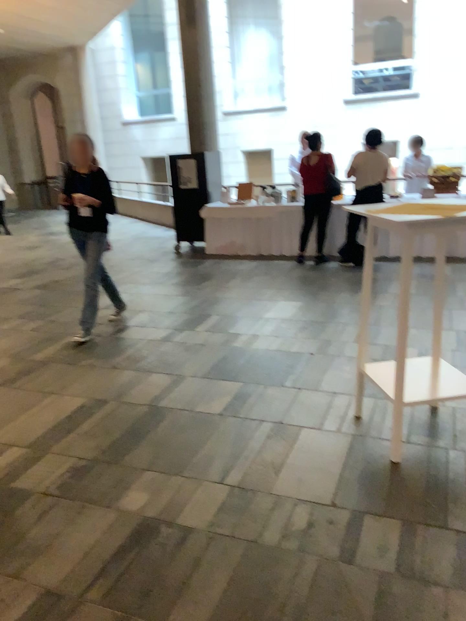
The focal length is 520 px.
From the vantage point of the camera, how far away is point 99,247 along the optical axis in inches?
183

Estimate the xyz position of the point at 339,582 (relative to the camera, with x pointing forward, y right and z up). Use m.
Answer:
(1.84, 0.38, -0.97)

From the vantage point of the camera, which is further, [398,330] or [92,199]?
[92,199]

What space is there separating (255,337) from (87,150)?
211cm

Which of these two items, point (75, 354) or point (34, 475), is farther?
point (75, 354)

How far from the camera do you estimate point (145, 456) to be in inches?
106

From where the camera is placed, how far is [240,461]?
260cm

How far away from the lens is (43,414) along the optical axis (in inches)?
126

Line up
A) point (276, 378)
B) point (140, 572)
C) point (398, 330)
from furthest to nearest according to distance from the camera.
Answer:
point (276, 378)
point (398, 330)
point (140, 572)

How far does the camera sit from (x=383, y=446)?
2.64 m

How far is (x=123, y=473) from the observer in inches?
101

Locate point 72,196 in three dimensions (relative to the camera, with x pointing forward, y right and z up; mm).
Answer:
(4371, -1363, 950)

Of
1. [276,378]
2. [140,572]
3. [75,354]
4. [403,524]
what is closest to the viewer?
[140,572]

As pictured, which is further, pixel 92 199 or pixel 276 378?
pixel 92 199

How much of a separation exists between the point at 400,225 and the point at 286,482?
1275 millimetres

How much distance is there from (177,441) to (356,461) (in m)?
0.95

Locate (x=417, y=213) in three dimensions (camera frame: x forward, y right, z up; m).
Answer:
(2.31, 0.82, 0.42)

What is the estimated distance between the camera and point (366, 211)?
2.51 metres

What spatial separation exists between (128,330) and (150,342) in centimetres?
41

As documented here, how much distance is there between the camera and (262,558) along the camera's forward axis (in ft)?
6.46

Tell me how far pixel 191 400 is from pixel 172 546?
49.2 inches

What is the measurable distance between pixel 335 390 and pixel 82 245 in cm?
261

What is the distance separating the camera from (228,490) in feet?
7.81
